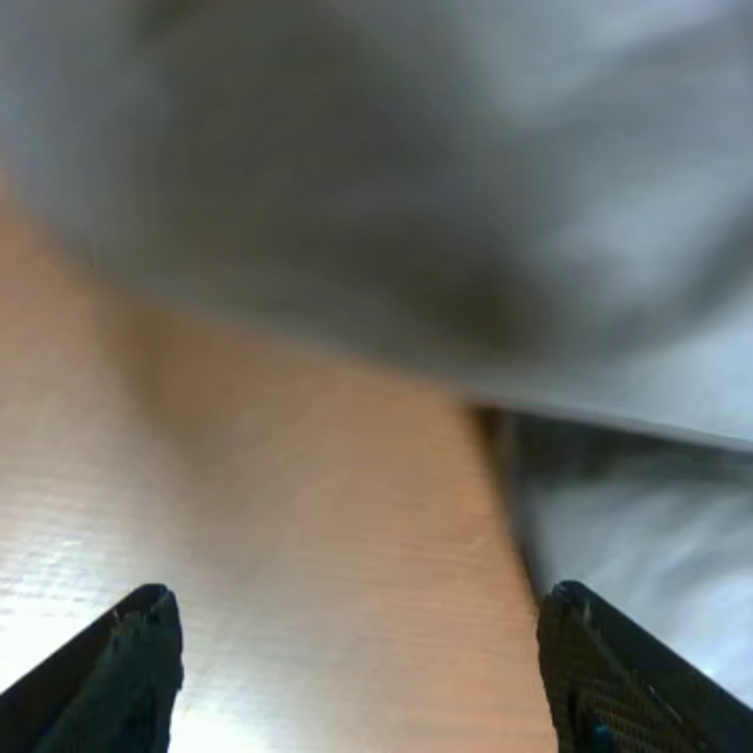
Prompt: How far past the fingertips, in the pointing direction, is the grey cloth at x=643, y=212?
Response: About 18.2 cm

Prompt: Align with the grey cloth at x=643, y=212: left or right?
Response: Right

